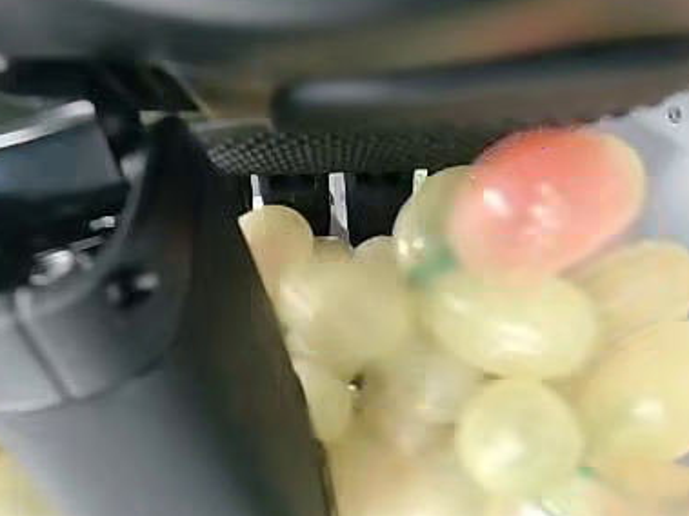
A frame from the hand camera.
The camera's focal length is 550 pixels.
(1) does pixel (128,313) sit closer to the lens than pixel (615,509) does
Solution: yes
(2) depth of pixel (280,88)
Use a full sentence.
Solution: Pixel (280,88) sits 2.1 inches from the camera.
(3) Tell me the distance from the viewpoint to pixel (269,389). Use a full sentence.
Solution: Pixel (269,389) appears at a camera distance of 2.4 inches.
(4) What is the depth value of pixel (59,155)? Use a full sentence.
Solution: Measured from the camera, pixel (59,155) is 2.0 inches away.
